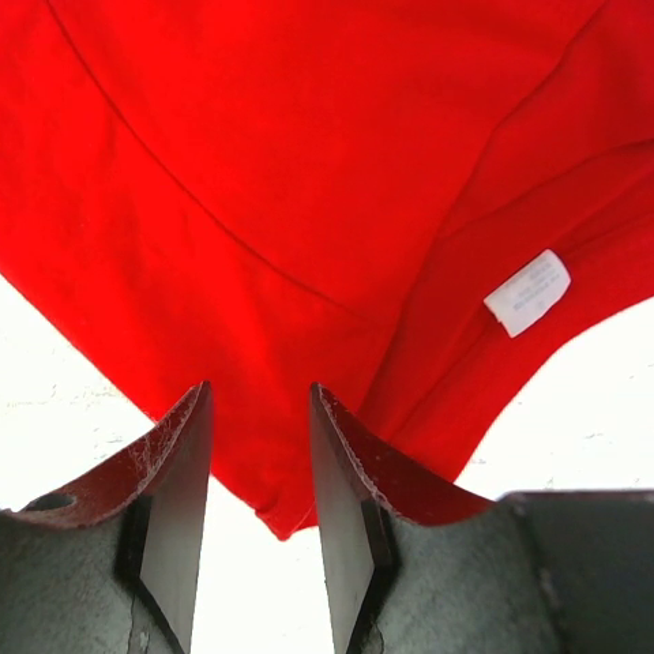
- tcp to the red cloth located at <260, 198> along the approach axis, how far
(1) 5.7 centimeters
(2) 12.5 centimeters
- (1) 5.7 centimeters
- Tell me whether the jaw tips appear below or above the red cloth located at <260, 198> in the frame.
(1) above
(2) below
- (2) below
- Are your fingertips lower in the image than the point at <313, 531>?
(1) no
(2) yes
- (1) no
